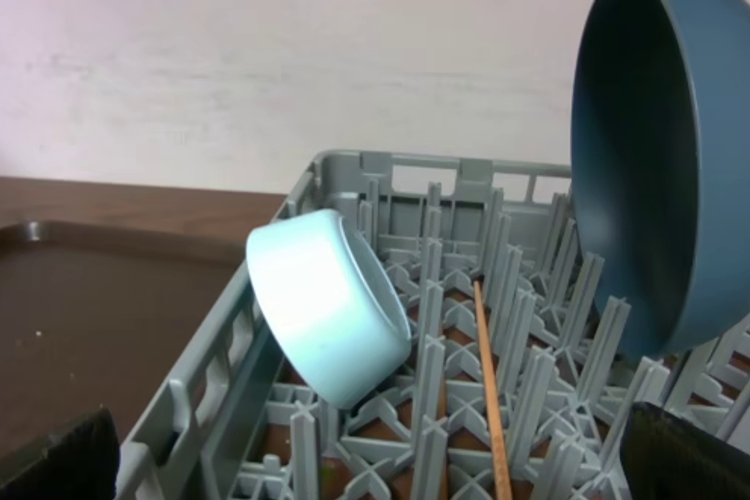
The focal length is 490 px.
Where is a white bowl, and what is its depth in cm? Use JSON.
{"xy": [333, 310], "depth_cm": 23.8}
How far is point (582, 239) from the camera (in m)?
0.350
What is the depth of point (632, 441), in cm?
8.5
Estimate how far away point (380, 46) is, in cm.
53.4
